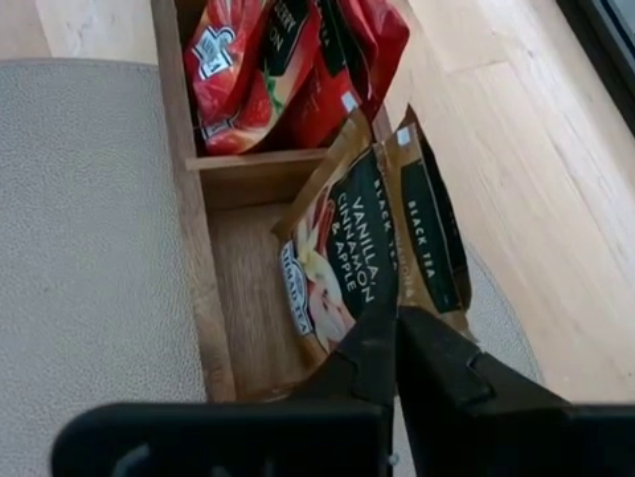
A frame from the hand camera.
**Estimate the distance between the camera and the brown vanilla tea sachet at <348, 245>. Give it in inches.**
4.7

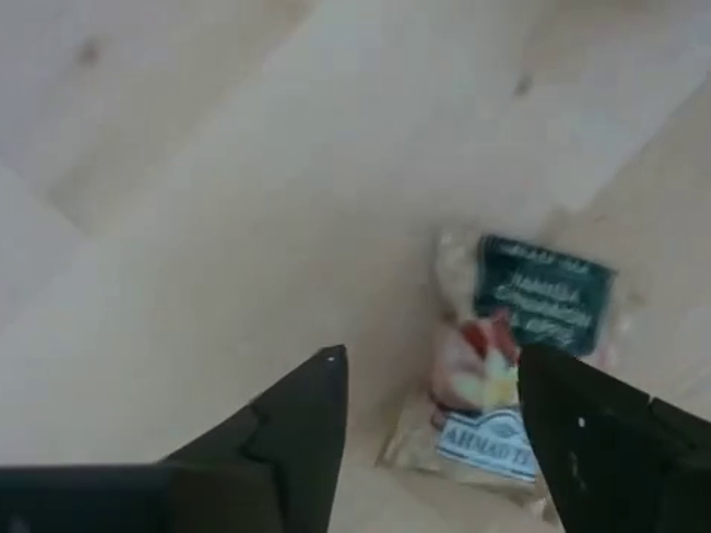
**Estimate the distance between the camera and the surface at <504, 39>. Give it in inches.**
5.4

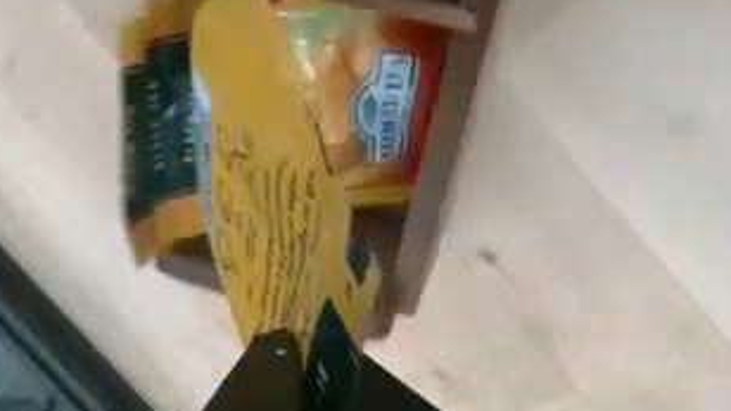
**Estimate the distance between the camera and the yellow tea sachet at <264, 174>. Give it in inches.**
3.9

